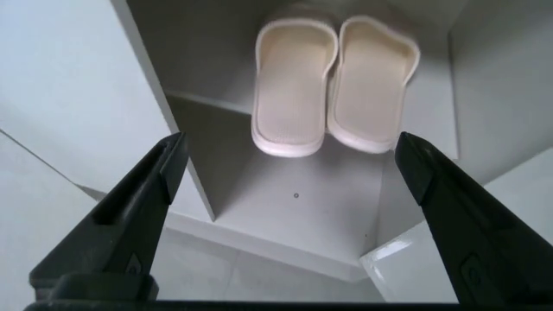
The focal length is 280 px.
Q: Is distance camera to point (387, 164) smaller than 40 in?
A: Yep
Q: Depth reading at point (301, 180)? Round it. Answer in a sentence.
A: The camera's distance to point (301, 180) comes out to 19 in.
Q: Depth of point (448, 199) from the viewer? Round it. Answer in a sentence.
A: The estimated depth of point (448, 199) from the camera is 4 in.
